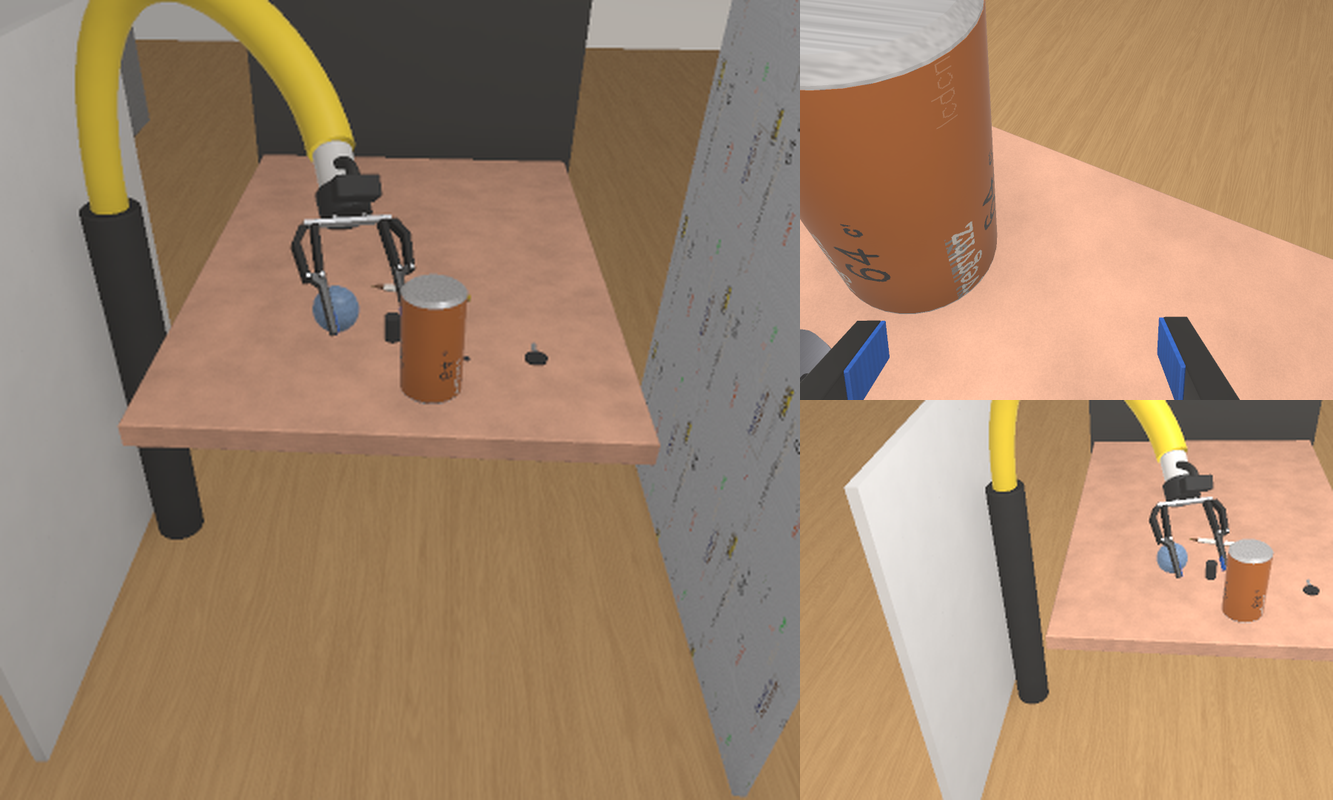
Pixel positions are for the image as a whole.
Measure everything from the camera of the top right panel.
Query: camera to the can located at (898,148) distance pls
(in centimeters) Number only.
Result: 10.3
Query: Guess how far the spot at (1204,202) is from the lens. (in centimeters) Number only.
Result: 106.0
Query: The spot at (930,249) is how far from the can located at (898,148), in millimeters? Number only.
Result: 48
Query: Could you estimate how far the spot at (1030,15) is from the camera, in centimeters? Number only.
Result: 142.5
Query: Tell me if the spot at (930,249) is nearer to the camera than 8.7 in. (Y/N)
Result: Y
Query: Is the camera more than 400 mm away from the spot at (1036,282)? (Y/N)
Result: N
